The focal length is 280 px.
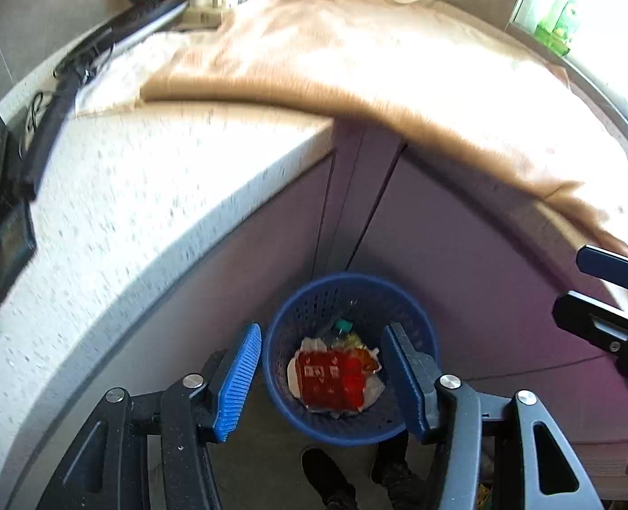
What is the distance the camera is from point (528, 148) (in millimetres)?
157

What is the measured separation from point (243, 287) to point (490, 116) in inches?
11.48

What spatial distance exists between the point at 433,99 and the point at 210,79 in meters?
0.17

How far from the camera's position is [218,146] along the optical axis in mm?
156

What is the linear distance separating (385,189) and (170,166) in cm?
24.1

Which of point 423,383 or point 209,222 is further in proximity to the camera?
point 209,222

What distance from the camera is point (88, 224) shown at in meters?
0.12

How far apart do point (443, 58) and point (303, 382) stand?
0.55 meters

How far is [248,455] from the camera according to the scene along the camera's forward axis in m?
0.69

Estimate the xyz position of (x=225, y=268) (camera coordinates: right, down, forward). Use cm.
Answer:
(-7.8, 1.2, 23.4)

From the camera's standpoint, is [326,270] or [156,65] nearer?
[156,65]

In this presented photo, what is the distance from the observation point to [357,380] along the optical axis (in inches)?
18.80

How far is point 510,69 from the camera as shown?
0.26 m

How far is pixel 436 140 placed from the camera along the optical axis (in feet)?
0.54

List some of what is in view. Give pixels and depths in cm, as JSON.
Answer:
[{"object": "speckled white countertop", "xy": [138, 190], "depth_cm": 13.8}, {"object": "blue perforated bin", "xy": [363, 298], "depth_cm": 44.3}, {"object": "green-capped bottle", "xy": [342, 325], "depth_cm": 51.5}, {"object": "red wrapper", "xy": [329, 378], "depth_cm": 47.6}]

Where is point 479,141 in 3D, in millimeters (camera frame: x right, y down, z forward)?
(116, -81, 158)

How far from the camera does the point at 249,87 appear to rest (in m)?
0.16

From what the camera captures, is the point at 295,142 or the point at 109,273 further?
the point at 295,142
